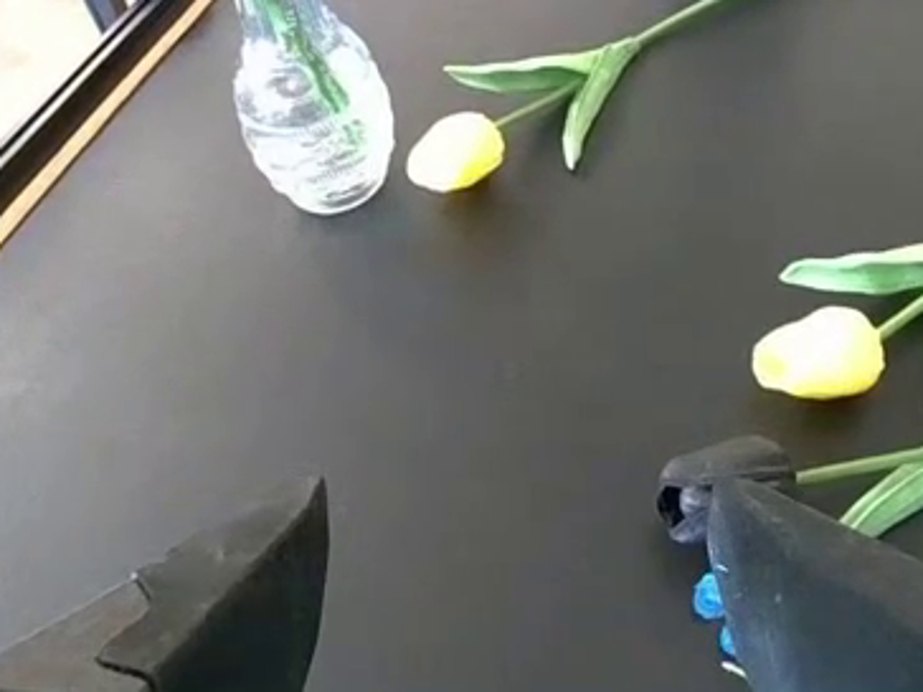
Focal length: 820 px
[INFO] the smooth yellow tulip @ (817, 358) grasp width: 4.4 cm
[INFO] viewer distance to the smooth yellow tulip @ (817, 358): 28.7 cm
